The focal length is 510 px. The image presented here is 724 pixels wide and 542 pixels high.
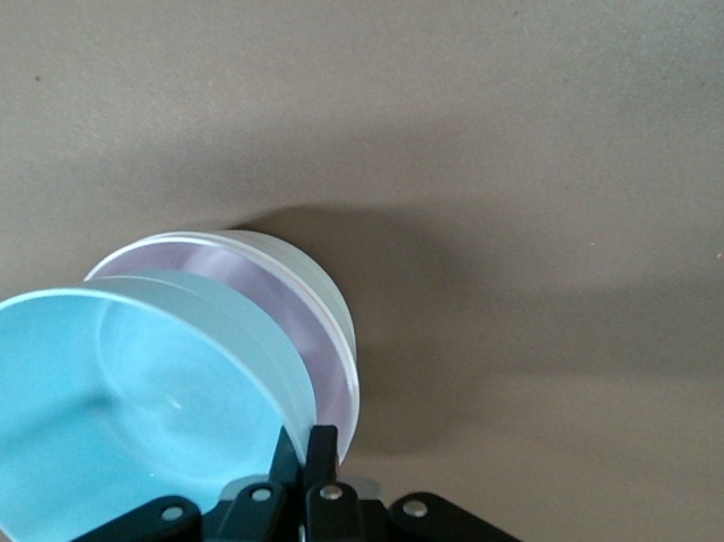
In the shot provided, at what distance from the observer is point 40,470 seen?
0.162m

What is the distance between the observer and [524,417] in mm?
224

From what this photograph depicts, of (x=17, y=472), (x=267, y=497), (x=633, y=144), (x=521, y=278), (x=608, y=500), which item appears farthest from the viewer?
(x=608, y=500)

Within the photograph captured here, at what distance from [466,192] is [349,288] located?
6.2 cm

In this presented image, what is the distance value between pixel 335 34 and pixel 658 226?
13.8cm

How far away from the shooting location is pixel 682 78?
0.171m

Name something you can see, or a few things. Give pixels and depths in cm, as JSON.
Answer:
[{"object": "blue bowl", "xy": [103, 412], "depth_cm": 18.5}, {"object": "pale pink bowl", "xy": [248, 274], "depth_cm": 19.7}, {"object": "white bowl", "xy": [336, 324], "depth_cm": 19.0}]

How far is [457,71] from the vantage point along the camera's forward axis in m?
0.184

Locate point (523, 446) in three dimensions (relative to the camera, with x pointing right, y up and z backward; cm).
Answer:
(7.1, -7.8, -22.8)

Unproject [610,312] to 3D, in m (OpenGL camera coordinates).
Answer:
(0.097, -0.016, -0.202)

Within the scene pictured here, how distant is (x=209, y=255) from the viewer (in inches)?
7.93

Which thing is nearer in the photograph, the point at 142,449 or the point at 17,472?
the point at 17,472

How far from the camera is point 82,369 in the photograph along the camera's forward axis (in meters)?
0.177

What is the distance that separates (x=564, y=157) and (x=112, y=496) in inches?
7.97

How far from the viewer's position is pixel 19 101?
8.48 inches

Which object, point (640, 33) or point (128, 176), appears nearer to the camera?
point (640, 33)

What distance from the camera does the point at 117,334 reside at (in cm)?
18.1

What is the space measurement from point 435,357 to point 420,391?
0.061 feet
